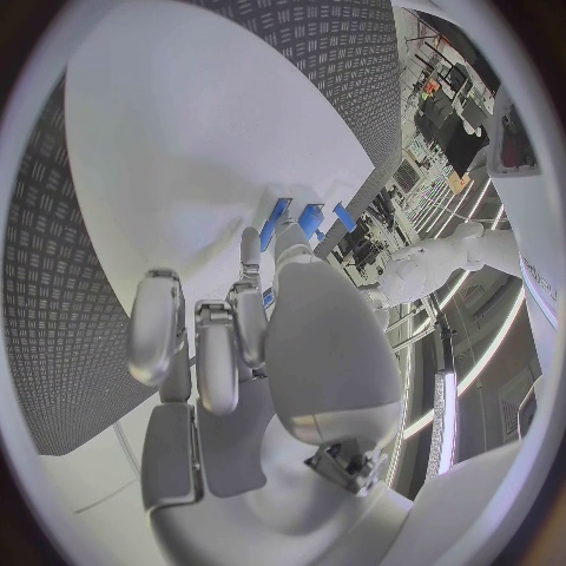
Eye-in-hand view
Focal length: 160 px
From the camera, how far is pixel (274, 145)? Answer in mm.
94 millimetres.
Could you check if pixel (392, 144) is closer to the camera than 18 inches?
Yes.
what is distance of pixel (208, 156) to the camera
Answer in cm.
7.1 centimetres.
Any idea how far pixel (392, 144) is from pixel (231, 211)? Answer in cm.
35.4 centimetres.
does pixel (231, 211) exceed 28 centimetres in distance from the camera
No.
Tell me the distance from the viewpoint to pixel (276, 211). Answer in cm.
14.2 centimetres.
